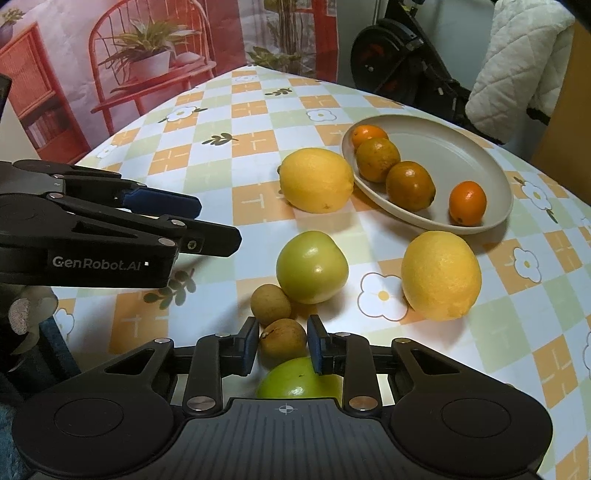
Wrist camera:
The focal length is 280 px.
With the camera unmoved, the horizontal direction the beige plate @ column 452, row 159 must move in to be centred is left.
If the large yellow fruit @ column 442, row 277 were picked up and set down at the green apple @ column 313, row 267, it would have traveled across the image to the left.
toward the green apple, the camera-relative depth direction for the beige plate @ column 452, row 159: closer
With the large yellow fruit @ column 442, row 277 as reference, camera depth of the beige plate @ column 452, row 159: farther.
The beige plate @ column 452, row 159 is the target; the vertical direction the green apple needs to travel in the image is up.
